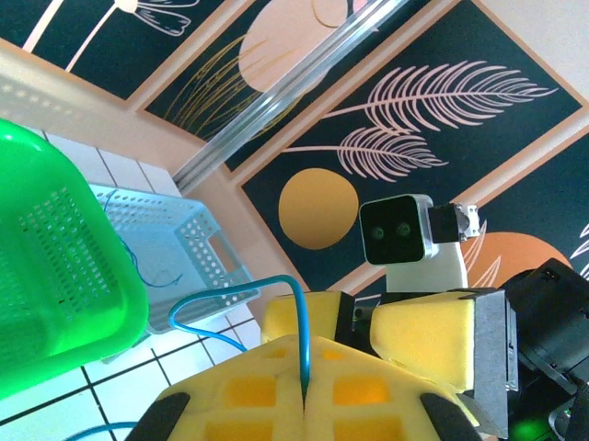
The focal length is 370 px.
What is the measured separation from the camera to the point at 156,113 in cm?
67.6

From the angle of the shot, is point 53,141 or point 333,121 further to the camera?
point 333,121

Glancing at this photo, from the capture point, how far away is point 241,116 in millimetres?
828

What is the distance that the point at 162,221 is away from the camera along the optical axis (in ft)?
2.07

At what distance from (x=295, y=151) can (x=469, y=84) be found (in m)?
0.37

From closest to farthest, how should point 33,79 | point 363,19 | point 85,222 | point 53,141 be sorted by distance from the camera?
point 85,222, point 33,79, point 53,141, point 363,19

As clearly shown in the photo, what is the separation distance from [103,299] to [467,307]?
35.2 cm

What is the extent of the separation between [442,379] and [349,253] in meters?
0.64

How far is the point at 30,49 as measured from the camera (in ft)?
1.50

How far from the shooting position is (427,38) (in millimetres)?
733

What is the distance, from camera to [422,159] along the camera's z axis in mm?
722

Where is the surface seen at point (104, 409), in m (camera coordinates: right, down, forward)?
(-0.191, 0.190, 0.366)

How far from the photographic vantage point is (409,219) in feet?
0.72

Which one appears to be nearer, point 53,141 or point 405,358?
point 405,358

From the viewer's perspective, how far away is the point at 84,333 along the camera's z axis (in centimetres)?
36.6

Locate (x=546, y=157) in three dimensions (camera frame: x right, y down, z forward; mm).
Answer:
(455, -117, 647)

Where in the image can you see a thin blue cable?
(226, 291)

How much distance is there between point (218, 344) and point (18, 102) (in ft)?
1.50
